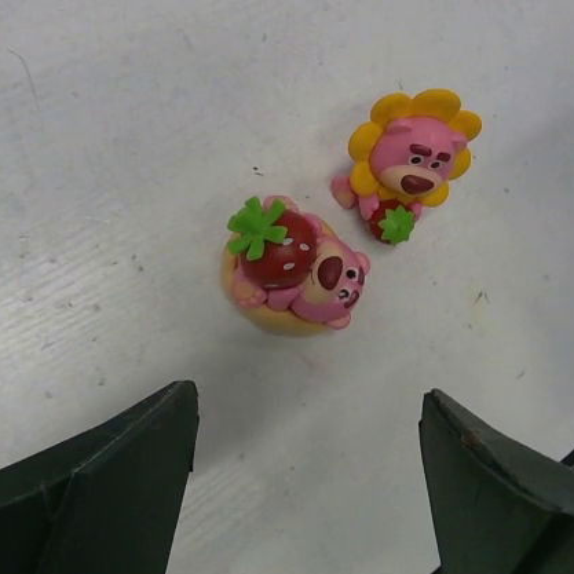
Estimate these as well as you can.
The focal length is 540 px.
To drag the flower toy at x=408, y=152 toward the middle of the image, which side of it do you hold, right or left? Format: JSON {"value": "left"}
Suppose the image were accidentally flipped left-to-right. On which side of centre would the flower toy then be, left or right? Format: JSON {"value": "left"}
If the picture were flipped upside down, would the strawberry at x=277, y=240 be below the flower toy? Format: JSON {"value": "no"}
